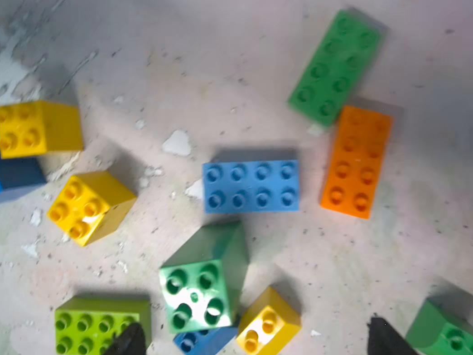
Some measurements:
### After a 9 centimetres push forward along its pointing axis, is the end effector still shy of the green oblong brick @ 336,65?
yep

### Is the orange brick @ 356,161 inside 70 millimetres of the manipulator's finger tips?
nope

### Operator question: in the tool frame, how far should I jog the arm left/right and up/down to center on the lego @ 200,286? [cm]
left: 2.4 centimetres, down: 2.7 centimetres

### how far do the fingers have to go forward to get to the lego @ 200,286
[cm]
4.2 centimetres

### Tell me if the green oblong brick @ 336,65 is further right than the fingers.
yep

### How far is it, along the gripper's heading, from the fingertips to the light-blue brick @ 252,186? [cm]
11.2 centimetres

